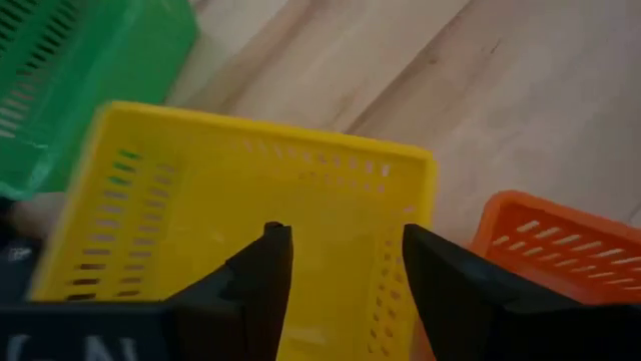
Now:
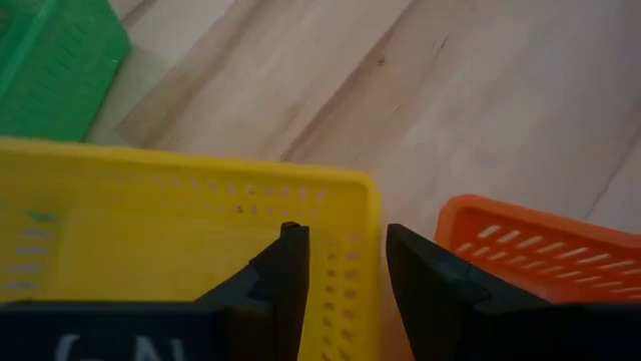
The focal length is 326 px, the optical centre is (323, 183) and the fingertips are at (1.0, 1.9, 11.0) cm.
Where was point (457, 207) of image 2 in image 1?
[501, 200]
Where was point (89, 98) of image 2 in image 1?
[166, 74]
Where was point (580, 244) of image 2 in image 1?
[617, 245]
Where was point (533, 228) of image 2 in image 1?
[572, 226]
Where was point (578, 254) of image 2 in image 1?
[613, 255]
